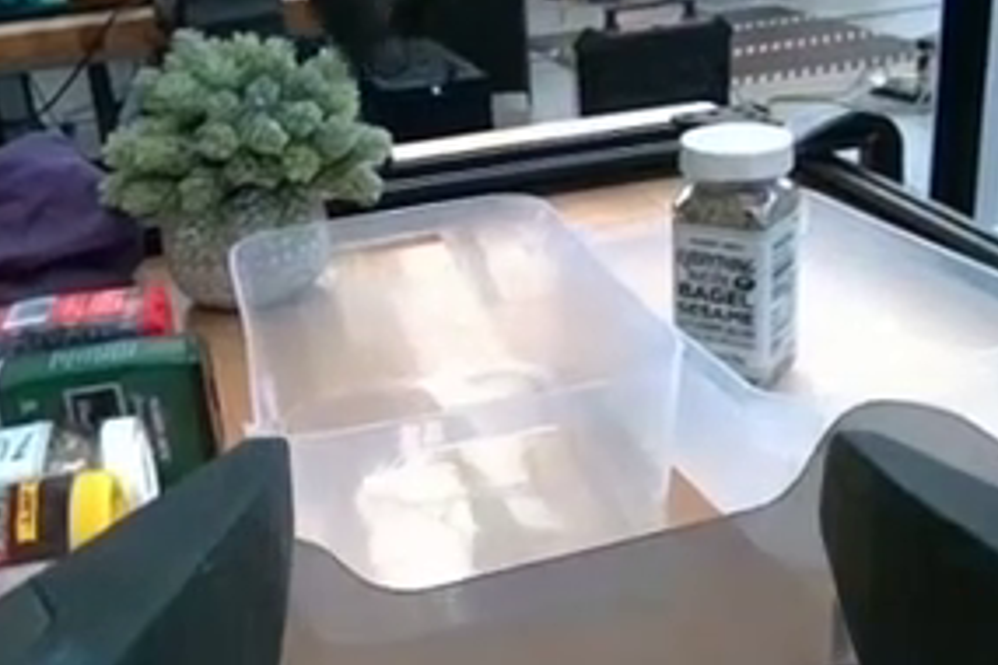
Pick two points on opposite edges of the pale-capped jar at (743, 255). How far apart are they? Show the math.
Real span ≈ 5.0 cm
Endpoints: (674, 255), (796, 255)
Span in the image = 796 - 674 = 122 px
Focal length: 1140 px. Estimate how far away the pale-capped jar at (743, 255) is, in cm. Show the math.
Depth = focal length × real span / span in the image = 1140 × 5.0 / 122 = 46.7 cm
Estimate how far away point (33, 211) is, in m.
0.685
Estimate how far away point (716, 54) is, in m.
2.986
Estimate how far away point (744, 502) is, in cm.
40.5
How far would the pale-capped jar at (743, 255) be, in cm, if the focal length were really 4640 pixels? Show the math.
Depth = focal length × real span / span in the image = 4640 × 5.0 / 122 = 190.2 cm
